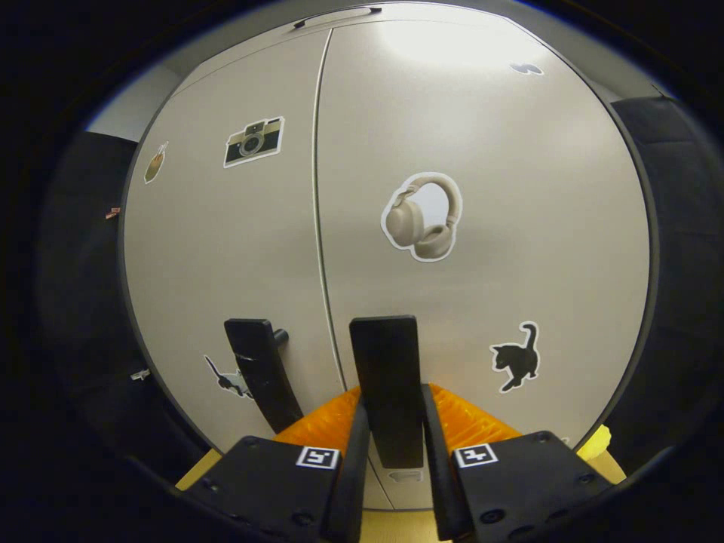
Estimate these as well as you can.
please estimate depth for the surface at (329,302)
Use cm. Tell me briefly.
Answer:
I'd estimate 13.4 centimetres.
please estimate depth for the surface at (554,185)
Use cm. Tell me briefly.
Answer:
I'd estimate 10.4 centimetres.
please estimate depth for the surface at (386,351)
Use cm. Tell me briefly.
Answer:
I'd estimate 10.4 centimetres.
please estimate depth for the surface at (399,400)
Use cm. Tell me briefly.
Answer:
I'd estimate 10.6 centimetres.
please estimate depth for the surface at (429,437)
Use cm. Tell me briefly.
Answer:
I'd estimate 7.6 centimetres.
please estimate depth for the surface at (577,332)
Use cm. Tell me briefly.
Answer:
I'd estimate 11.0 centimetres.
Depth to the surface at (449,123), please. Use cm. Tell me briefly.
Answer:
The surface at (449,123) sits about 11.0 centimetres away.
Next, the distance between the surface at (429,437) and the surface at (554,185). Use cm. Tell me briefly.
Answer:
Roughly 17.0 centimetres.
